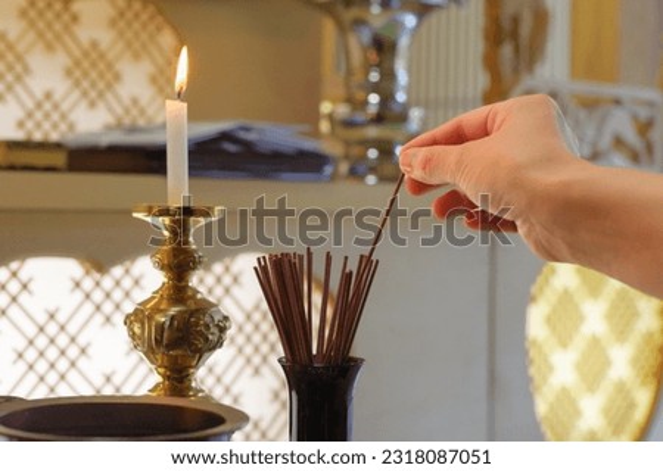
By my estimate, the white candle is 132cm from the camera.
In camera coordinates, the brass candlestick has a depth of 130cm.
Relative to the camera, the spot at 189,345 sits at a depth of 129cm.
